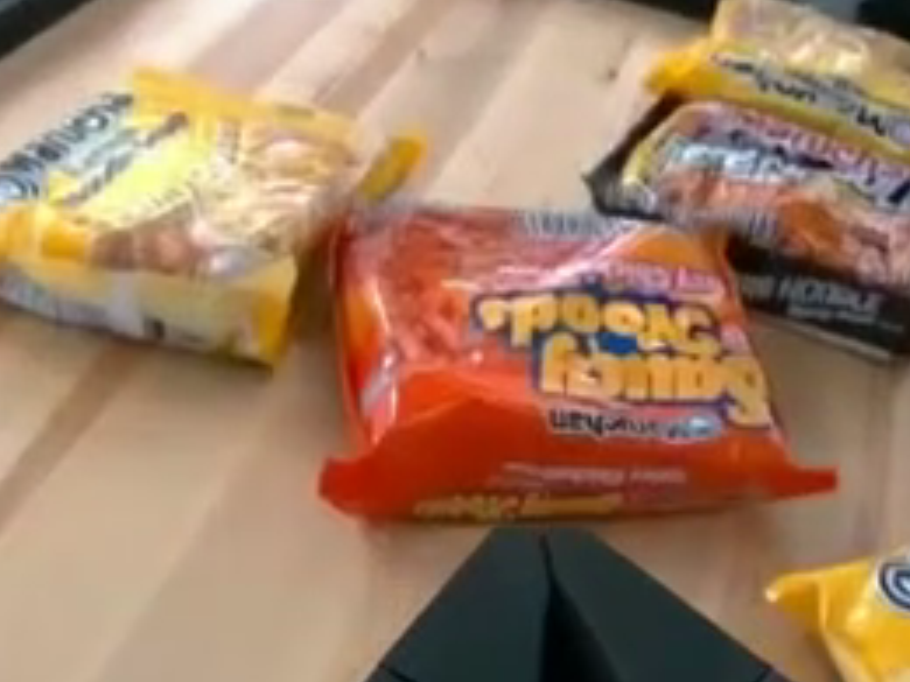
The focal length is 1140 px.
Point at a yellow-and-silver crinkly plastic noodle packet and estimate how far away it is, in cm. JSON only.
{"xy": [785, 61], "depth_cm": 47.9}
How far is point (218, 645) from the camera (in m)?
0.269
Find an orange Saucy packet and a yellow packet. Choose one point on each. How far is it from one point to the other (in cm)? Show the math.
Orange Saucy packet: pixel (554, 375), depth ~ 31.0 cm
Yellow packet: pixel (141, 229), depth ~ 32.7 cm
Offset across the image ~ 12.5 cm
Depth offset = 32.7 - 31.0 = 1.7 cm
Straight-line distance = sqrt(offset across the image**2 + depth offset**2) = sqrt(12.5**2 + 1.7**2) = 12.6 cm
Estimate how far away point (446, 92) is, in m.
0.493
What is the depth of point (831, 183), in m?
0.407
